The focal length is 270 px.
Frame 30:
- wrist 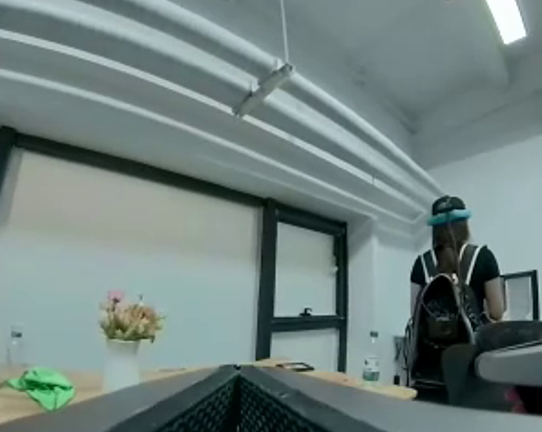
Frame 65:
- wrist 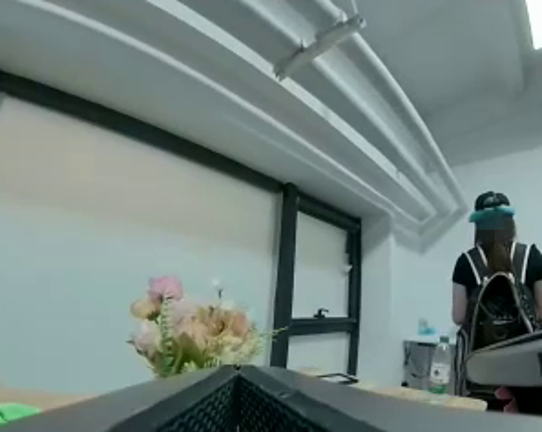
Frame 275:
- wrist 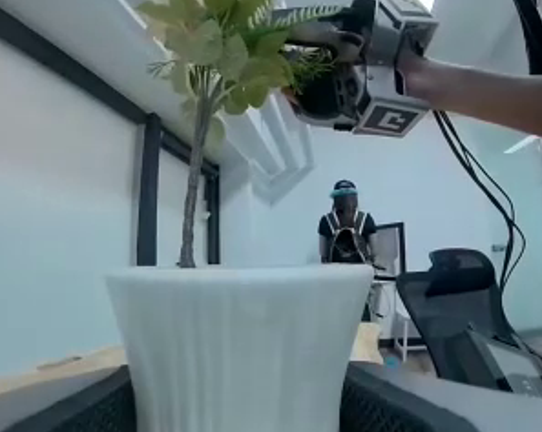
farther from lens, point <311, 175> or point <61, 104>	point <311, 175>
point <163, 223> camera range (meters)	1.60
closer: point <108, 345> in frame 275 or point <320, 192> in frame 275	point <108, 345> in frame 275
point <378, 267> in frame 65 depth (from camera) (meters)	2.19
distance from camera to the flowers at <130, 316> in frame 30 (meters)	0.53
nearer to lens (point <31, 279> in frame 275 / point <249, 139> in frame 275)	point <31, 279> in frame 275
